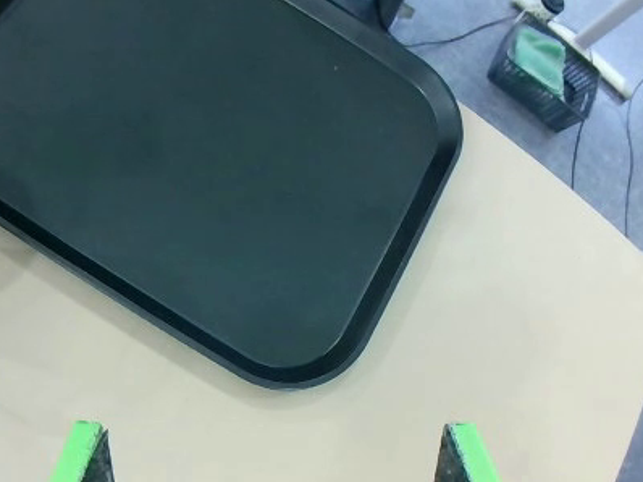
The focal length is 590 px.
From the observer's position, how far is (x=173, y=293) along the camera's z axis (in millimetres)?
346

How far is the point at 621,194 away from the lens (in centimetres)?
164.0

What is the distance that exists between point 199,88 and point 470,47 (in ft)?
4.538

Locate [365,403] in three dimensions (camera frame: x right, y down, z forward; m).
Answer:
(0.030, 0.105, 0.370)

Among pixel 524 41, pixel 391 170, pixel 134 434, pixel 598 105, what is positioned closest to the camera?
pixel 134 434

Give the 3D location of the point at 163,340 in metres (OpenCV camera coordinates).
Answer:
(-0.095, 0.060, 0.340)

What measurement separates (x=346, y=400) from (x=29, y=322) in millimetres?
205

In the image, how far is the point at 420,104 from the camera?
16.93 inches

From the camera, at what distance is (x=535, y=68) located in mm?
1500

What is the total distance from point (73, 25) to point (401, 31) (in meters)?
1.295

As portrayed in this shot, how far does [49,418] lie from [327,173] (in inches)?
9.37

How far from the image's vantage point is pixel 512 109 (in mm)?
1577

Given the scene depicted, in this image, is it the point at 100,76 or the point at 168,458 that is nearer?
the point at 168,458

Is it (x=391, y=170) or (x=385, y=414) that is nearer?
(x=385, y=414)

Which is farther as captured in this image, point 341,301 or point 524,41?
point 524,41

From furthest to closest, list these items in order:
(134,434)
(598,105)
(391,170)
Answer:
(598,105) > (391,170) > (134,434)

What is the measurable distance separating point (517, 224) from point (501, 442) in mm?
165

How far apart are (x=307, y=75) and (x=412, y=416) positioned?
0.247 metres

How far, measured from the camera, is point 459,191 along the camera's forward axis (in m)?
0.427

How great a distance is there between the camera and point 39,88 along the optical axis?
34.8cm

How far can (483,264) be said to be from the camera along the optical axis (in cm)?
41.9

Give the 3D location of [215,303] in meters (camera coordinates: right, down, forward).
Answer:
(-0.065, 0.038, 0.352)

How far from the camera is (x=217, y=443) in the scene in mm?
336
